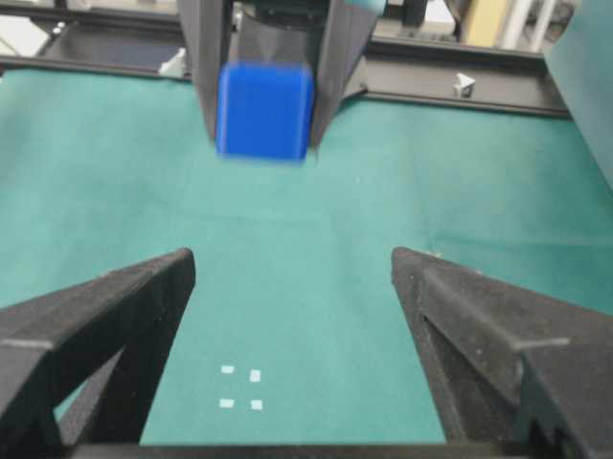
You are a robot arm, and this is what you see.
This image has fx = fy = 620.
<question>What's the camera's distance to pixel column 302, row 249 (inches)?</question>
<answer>Pixel column 302, row 249 sits about 21.6 in away.</answer>
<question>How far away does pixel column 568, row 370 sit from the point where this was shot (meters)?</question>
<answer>About 0.083 m.</answer>
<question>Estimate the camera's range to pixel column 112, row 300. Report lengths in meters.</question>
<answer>0.110 m.</answer>
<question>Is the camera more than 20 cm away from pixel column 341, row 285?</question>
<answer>yep</answer>
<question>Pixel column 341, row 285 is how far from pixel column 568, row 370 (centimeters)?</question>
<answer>Looks like 43.9 cm.</answer>
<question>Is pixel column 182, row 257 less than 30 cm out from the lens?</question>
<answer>yep</answer>
